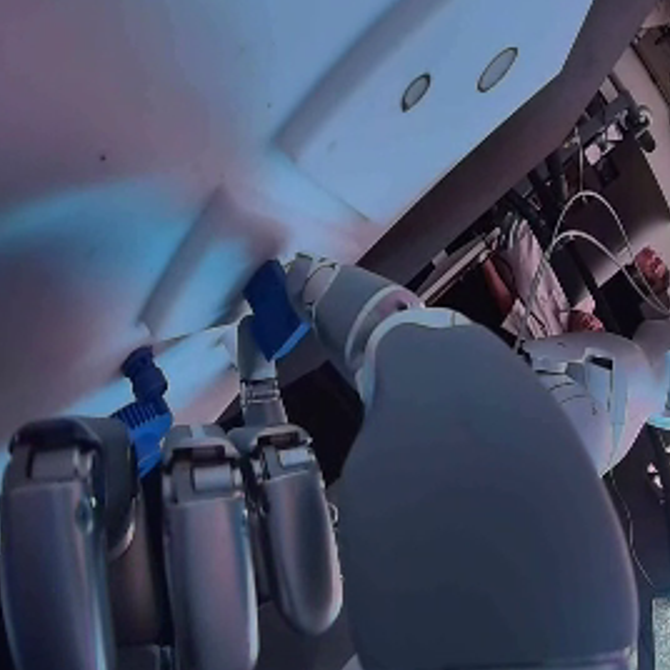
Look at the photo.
Operator: How far off is the spot at pixel (591, 226) from whoever took this picture?
A) 4.38 m B) 2.14 m C) 1.04 m
Robot: C
Operator: Which one is farther, camera-wise: the spot at pixel (288, 201) or the spot at pixel (298, 86)?
A) the spot at pixel (288, 201) B) the spot at pixel (298, 86)
Robot: A
Operator: How far away from the viewer does the spot at pixel (88, 283) sit?
A) 0.08 m B) 0.04 m C) 0.02 m
Robot: A
Operator: is the spot at pixel (63, 406) closer than 0.25 m to the camera
A) Yes B) No
Robot: A
Operator: distance the spot at pixel (283, 103) and the spot at pixel (591, 226)
A) 1.40 m B) 0.94 m C) 0.63 m
Robot: A
